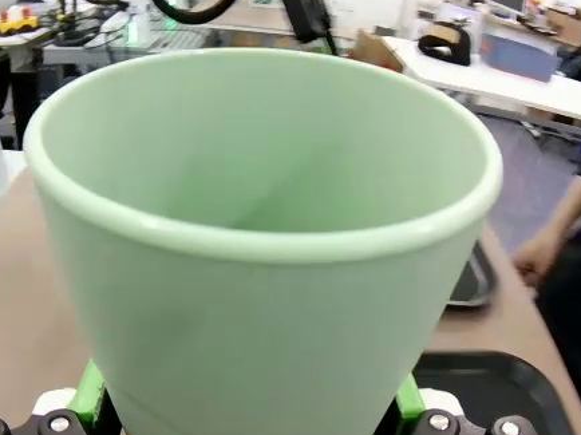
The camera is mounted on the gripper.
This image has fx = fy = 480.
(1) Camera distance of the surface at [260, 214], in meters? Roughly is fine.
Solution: 0.14m from the camera.
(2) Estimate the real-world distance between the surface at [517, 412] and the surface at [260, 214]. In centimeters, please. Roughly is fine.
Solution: Around 32cm.
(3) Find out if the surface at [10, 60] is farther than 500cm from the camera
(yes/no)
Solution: No
